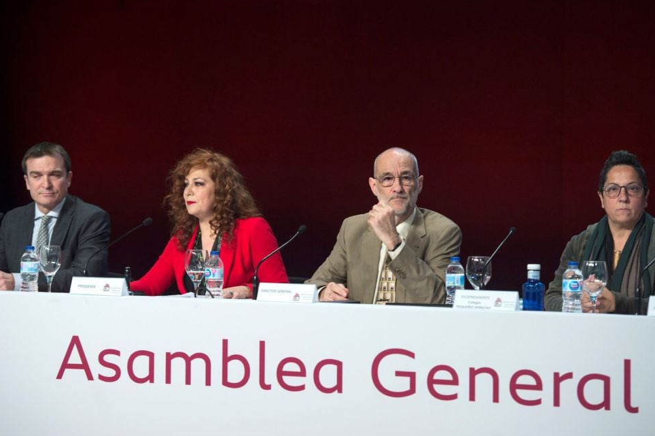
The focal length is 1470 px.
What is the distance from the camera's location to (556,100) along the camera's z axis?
843 centimetres

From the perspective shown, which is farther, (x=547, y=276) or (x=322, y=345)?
(x=547, y=276)

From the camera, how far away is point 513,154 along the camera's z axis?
862cm

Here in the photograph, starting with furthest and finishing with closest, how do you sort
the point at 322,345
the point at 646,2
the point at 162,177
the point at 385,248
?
the point at 162,177 → the point at 646,2 → the point at 385,248 → the point at 322,345

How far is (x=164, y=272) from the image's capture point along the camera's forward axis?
20.8 ft

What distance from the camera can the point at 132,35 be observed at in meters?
9.54

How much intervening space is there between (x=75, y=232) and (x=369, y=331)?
286cm

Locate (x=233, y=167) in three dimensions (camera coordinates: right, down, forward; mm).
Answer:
(-417, -223, 6522)

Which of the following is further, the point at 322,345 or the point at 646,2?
the point at 646,2

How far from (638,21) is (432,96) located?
1.33 metres

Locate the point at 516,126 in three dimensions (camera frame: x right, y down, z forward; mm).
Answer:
(1097, -534, 8579)

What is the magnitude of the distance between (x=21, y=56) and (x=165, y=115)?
104cm

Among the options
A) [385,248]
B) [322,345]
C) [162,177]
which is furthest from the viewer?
[162,177]

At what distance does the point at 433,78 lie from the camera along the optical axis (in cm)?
878

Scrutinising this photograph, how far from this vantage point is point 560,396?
3615 millimetres

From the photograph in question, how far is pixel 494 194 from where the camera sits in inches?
345

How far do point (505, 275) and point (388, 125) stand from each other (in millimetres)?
1152

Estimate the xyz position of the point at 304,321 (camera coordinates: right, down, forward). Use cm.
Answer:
(-6, 28, 399)

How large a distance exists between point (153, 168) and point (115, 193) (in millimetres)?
340

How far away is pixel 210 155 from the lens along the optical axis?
6.50m

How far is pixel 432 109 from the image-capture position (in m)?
8.81

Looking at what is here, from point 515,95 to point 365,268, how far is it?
114 inches

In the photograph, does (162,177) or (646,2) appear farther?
(162,177)
